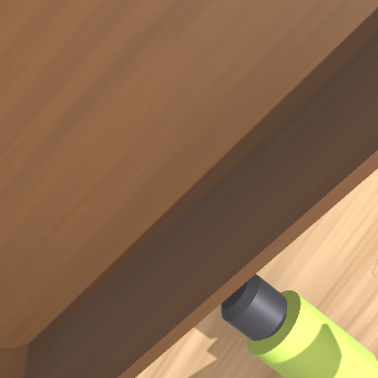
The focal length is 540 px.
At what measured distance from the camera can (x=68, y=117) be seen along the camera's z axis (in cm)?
13.3

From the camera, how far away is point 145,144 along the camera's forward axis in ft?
0.444

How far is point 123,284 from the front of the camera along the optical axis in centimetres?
13.8

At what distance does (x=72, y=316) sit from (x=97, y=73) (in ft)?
0.222

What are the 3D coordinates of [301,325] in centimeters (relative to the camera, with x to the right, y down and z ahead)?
(2.8, 3.4, 13.7)

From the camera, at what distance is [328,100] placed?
119mm

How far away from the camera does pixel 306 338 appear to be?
137mm

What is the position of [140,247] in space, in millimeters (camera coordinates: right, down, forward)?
(-13, 16, 145)

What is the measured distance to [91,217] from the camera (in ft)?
0.464

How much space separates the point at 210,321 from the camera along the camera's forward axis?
15.6 centimetres

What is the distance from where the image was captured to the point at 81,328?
5.46 inches
